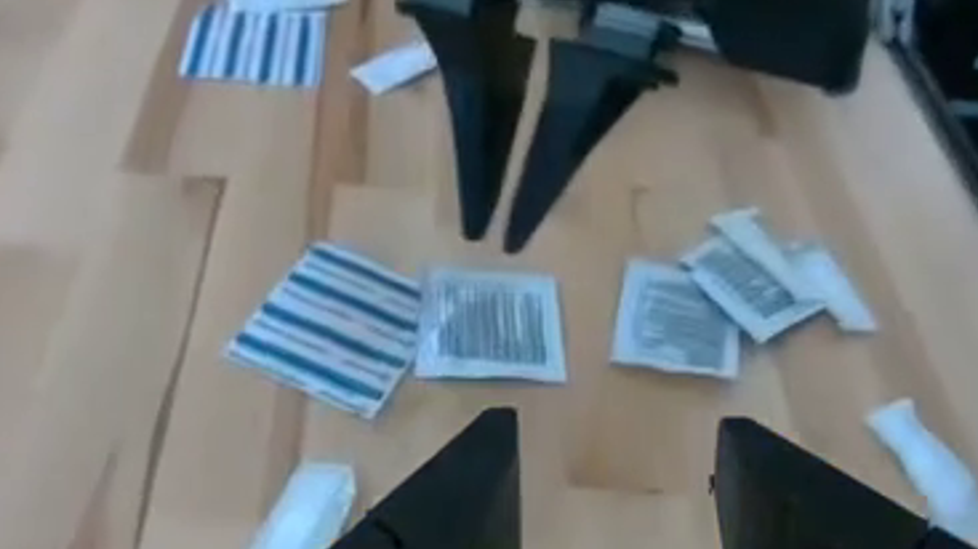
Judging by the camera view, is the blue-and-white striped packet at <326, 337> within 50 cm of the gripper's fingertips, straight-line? yes
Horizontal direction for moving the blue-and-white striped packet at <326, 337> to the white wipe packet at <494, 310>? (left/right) right
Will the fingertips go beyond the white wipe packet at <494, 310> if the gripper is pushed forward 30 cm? yes
